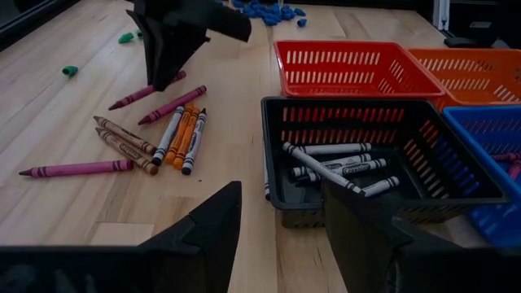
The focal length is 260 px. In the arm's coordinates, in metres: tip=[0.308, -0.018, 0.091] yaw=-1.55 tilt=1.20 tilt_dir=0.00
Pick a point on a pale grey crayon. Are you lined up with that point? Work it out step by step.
Pale grey crayon: at (313, 163)
Where the gripper would land if lowered vertically: (271, 288)
Error right in the picture ≈ 0.038 m
Error up in the picture ≈ 0.095 m
Picture right, in the arm's axes = (cos(yaw), sin(yaw)) = (cos(-1.55), sin(-1.55)) = (0.021, -1.000)
Picture up, in the arm's axes = (-sin(yaw), cos(yaw)) = (1.000, 0.021)
Move = error right * picture right + error up * picture up = 0.038 * (0.021, -1.000) + 0.095 * (1.000, 0.021) = (0.096, -0.036) m
New position = tip + move = (0.308, -0.018) + (0.096, -0.036) = (0.404, -0.054) m
Length of the move = sqrt(0.096^2 + (-0.036)^2) = 0.103 m
Lined up (within 0.02 m)? 0.103 >= 0.02, so no
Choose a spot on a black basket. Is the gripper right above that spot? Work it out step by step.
Black basket: at (411, 137)
Where the gripper would land if lowered vertically: (271, 288)
Error right in the picture ≈ 0.136 m
Error up in the picture ≈ 0.126 m
Picture right, in the arm's axes = (cos(yaw), sin(yaw)) = (cos(-1.55), sin(-1.55)) = (0.021, -1.000)
Picture up, in the arm's axes = (-sin(yaw), cos(yaw)) = (1.000, 0.021)
Move = error right * picture right + error up * picture up = 0.136 * (0.021, -1.000) + 0.126 * (1.000, 0.021) = (0.129, -0.133) m
New position = tip + move = (0.308, -0.018) + (0.129, -0.133) = (0.437, -0.151) m
Length of the move = sqrt(0.129^2 + (-0.133)^2) = 0.185 m
Lined up (within 0.02 m)? 0.185 >= 0.02, so no
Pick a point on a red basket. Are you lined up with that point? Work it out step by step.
Red basket: at (331, 69)
Where the gripper would land if lowered vertically: (271, 288)
Error right in the picture ≈ 0.079 m
Error up in the picture ≈ 0.243 m
Picture right, in the arm's axes = (cos(yaw), sin(yaw)) = (cos(-1.55), sin(-1.55)) = (0.021, -1.000)
Picture up, in the arm's axes = (-sin(yaw), cos(yaw)) = (1.000, 0.021)
Move = error right * picture right + error up * picture up = 0.079 * (0.021, -1.000) + 0.243 * (1.000, 0.021) = (0.245, -0.074) m
New position = tip + move = (0.308, -0.018) + (0.245, -0.074) = (0.553, -0.092) m
Length of the move = sqrt(0.245^2 + (-0.074)^2) = 0.256 m
Lined up (within 0.02 m)? 0.256 >= 0.02, so no
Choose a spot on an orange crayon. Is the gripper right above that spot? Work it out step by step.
Orange crayon: at (189, 131)
Where the gripper would land if lowered vertically: (271, 288)
Error right in the picture ≈ -0.080 m
Error up in the picture ≈ 0.142 m
Picture right, in the arm's axes = (cos(yaw), sin(yaw)) = (cos(-1.55), sin(-1.55)) = (0.021, -1.000)
Picture up, in the arm's axes = (-sin(yaw), cos(yaw)) = (1.000, 0.021)
Move = error right * picture right + error up * picture up = -0.080 * (0.021, -1.000) + 0.142 * (1.000, 0.021) = (0.140, 0.083) m
New position = tip + move = (0.308, -0.018) + (0.140, 0.083) = (0.448, 0.065) m
Length of the move = sqrt(0.140^2 + 0.083^2) = 0.163 m
Lined up (within 0.02 m)? 0.163 >= 0.02, so no
